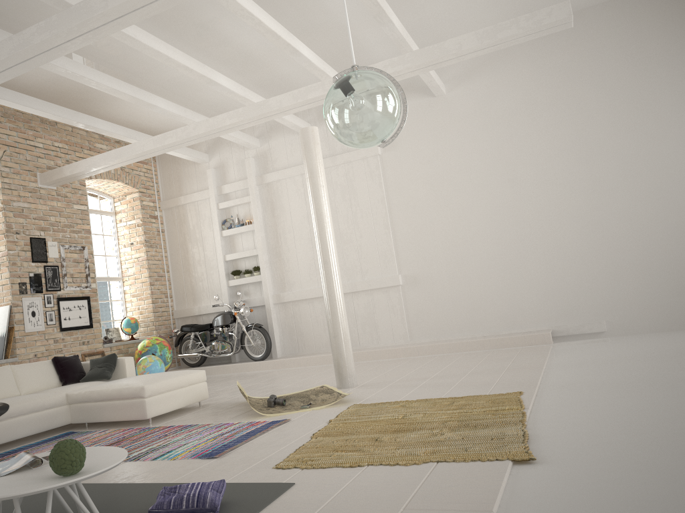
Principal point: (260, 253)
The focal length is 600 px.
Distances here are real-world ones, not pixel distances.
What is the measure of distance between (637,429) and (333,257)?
3847 millimetres

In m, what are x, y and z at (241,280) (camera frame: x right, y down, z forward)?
(-0.36, 0.50, 11.19)

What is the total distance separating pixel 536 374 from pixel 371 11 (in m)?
4.22

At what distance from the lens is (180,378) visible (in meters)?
6.60

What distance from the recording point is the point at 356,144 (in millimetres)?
3820

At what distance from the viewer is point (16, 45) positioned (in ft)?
17.0

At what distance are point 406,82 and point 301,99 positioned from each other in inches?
135

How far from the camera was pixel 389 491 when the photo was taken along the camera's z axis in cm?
292

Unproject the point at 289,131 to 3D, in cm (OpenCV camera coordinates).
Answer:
(53, -224, 1096)

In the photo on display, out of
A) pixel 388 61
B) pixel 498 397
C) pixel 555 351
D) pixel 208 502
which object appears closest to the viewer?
pixel 208 502

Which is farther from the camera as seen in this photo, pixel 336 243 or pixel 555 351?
pixel 336 243

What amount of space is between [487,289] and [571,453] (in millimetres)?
6386

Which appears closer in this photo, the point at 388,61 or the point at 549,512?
the point at 549,512

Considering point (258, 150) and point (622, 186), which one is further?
point (258, 150)

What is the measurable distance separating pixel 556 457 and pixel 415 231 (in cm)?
688

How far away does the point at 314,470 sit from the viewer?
11.5 feet

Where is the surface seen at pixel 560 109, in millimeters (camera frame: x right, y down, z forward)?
(4471, -2143, 8891)

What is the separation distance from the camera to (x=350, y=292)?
33.6 feet

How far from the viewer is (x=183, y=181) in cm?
1203

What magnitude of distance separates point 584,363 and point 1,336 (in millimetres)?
7466

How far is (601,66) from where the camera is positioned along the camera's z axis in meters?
8.65

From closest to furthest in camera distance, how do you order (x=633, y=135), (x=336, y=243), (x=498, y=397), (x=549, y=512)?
(x=549, y=512)
(x=498, y=397)
(x=633, y=135)
(x=336, y=243)

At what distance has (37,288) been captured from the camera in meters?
9.06
